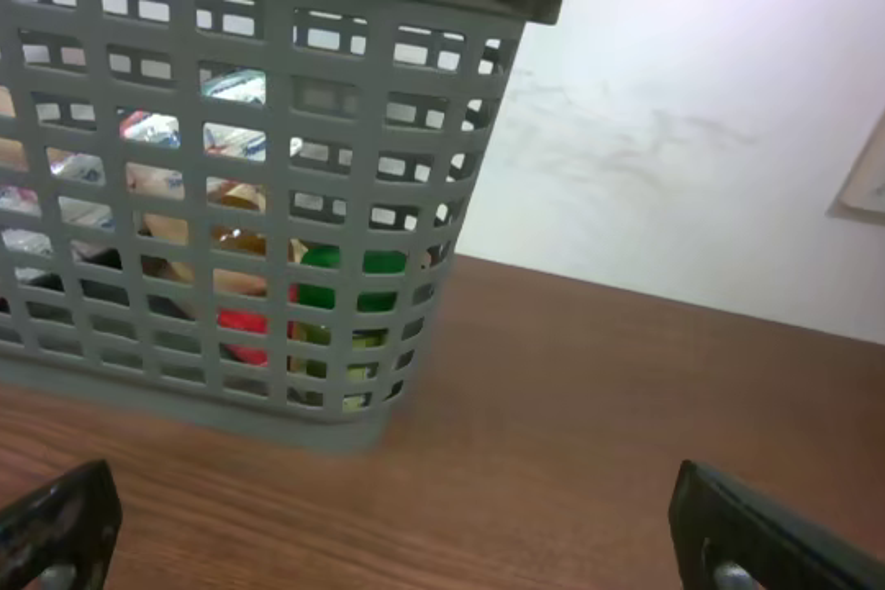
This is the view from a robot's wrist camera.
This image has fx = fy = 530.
The image puts the big grey container near (384, 71) at a depth of 19.4 centimetres.
The side offset from the fingertips to the big grey container near (384, 71) works out to 0.7 centimetres to the left.
In this camera frame, the fingers aim at the big grey container near (384, 71) once they move up.
